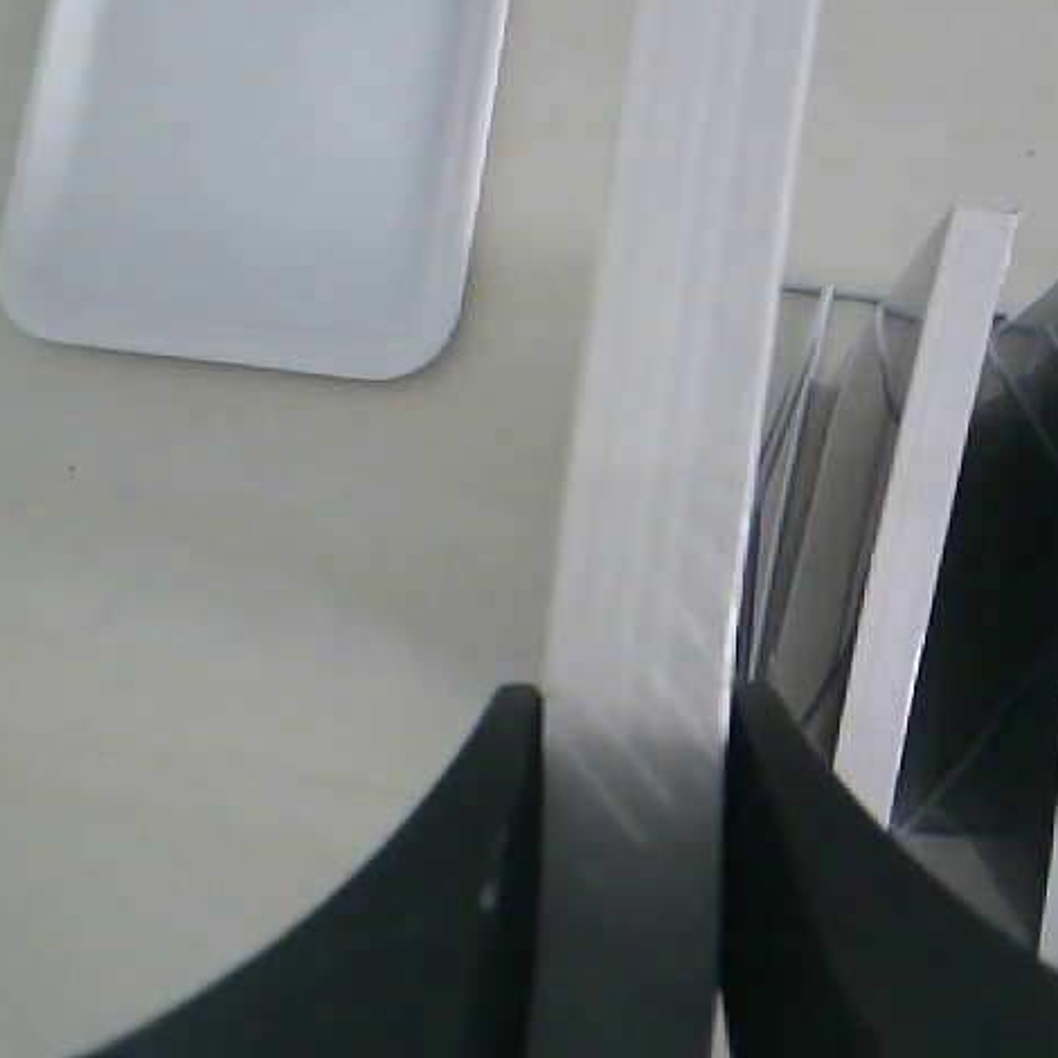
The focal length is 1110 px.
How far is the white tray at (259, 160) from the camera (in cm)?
48.1
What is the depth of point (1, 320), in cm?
46.8
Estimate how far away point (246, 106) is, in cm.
46.3
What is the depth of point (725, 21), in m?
0.104
